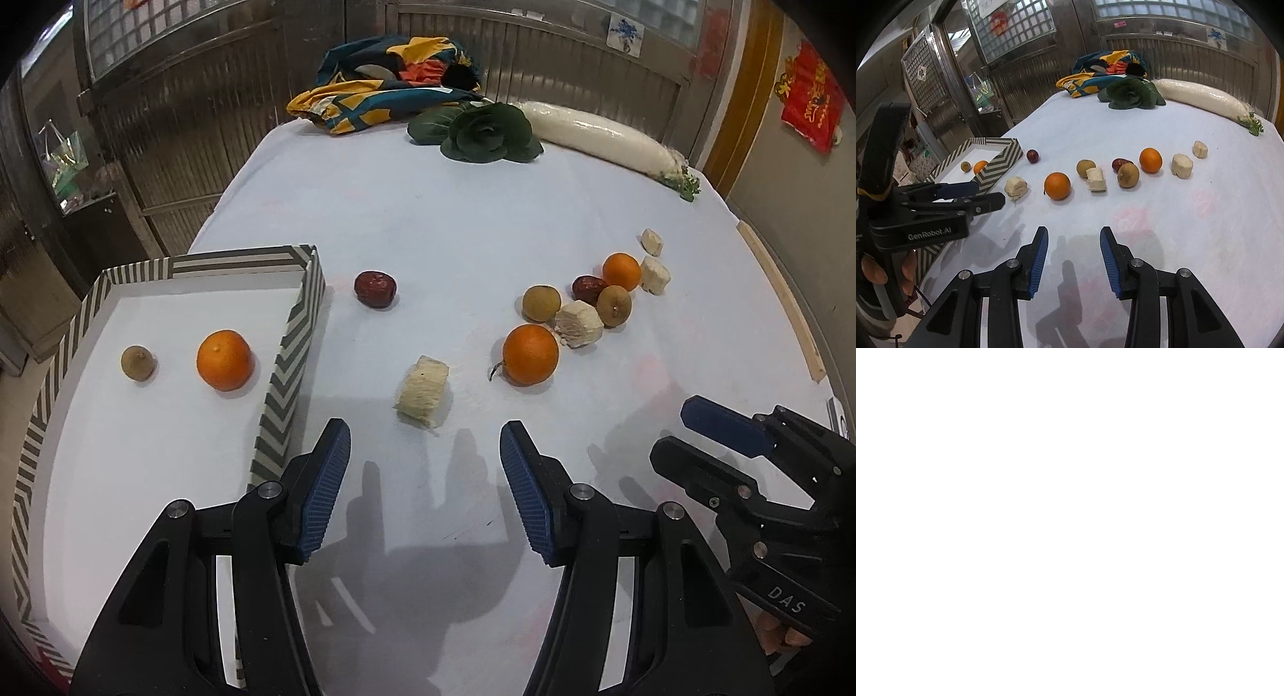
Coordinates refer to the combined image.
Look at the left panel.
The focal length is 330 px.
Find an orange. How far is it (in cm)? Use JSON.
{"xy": [530, 354], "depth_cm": 16.1}
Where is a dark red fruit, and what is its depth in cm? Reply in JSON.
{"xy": [376, 289], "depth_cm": 19.8}
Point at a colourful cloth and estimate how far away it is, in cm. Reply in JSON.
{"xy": [385, 80], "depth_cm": 36.5}
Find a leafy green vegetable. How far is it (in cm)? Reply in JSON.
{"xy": [490, 132], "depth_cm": 34.3}
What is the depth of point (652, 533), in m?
0.061
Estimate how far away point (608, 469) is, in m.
0.153
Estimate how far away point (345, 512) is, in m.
0.139
